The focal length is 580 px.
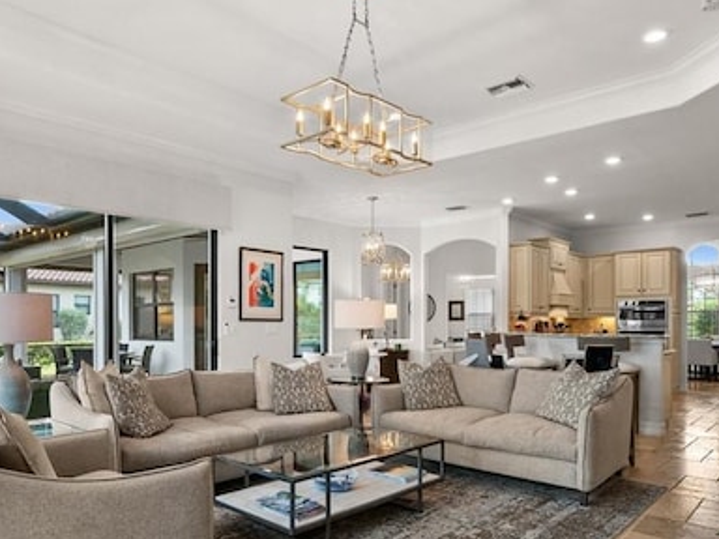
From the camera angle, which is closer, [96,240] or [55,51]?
[55,51]

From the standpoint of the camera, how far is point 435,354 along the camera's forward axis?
947 centimetres

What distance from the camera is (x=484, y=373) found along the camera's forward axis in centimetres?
504

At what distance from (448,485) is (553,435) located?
31.1 inches

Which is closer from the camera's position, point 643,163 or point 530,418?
point 530,418

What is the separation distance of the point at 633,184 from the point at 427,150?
2.93 meters

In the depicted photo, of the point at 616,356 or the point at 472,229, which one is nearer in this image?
the point at 616,356

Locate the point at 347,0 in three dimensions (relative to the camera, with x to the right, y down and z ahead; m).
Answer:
(-0.09, -1.54, 3.55)

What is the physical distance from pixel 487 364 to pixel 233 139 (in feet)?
11.4

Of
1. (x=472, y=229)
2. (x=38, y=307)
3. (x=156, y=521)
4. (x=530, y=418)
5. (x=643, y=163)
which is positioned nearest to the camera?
(x=156, y=521)

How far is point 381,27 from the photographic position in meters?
3.87

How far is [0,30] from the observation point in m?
3.49

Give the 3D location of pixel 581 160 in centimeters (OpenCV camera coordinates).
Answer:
(215, -105, 615)

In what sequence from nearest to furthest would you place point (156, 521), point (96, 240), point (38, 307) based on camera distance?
1. point (156, 521)
2. point (38, 307)
3. point (96, 240)

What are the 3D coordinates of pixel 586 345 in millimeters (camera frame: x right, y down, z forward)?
(2561, 892, 6934)

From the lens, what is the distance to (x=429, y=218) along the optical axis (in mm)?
9286

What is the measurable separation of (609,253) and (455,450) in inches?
297

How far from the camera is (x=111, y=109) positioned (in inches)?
175

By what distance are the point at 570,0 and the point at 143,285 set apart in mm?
4573

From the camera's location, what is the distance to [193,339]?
20.7ft

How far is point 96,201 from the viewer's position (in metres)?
5.01

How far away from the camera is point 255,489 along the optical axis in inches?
131

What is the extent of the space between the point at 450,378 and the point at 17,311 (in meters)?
3.41
